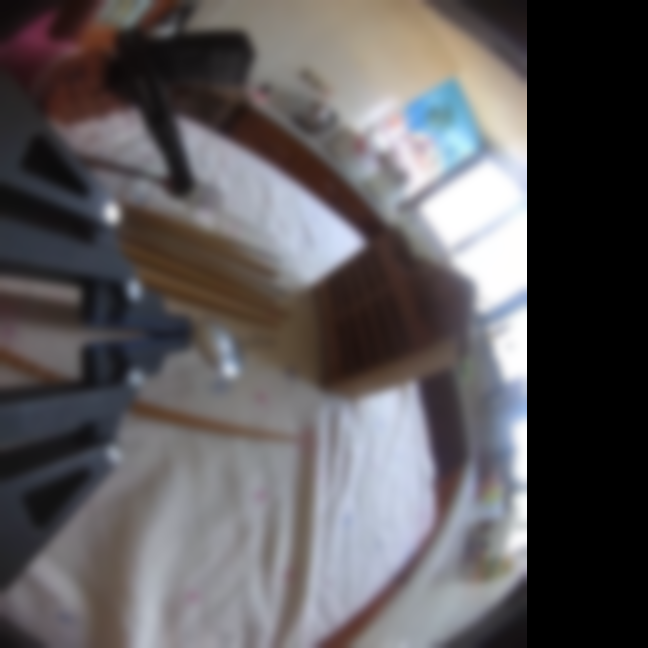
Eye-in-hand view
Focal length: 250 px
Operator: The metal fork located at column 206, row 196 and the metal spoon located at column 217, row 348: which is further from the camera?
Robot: The metal fork
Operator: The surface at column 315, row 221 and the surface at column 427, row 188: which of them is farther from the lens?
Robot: The surface at column 427, row 188
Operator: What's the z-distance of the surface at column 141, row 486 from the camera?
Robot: 107 mm
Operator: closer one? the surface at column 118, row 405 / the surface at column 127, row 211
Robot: The surface at column 118, row 405
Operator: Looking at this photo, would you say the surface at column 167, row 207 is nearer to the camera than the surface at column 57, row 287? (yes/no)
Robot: No
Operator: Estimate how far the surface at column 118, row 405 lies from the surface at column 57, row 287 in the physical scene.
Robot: 104 mm
